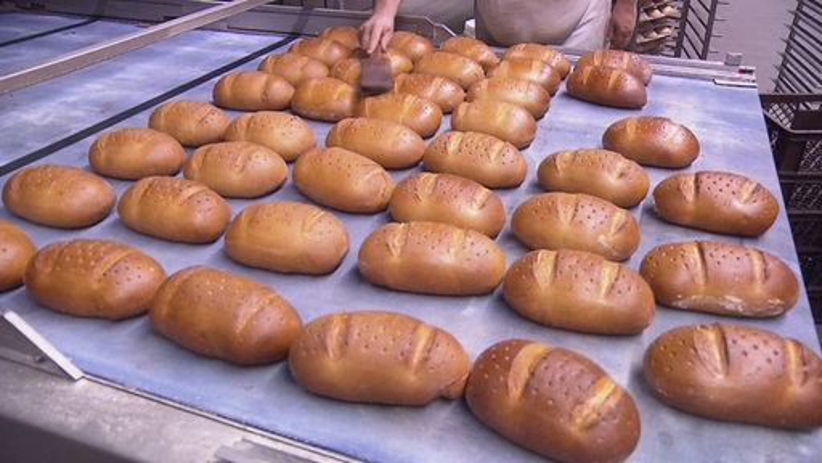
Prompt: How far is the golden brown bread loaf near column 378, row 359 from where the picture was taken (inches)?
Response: Estimated at 49.0 inches.

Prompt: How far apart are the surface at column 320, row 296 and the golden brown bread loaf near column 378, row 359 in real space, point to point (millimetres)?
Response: It comes to 279 millimetres.

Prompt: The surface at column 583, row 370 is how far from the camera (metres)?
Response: It's 1.211 metres away.

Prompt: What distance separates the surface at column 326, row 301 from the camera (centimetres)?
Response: That's 148.2 centimetres.

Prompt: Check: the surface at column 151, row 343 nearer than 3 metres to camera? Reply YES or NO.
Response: YES

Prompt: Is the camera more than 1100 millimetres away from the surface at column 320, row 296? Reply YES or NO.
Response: YES

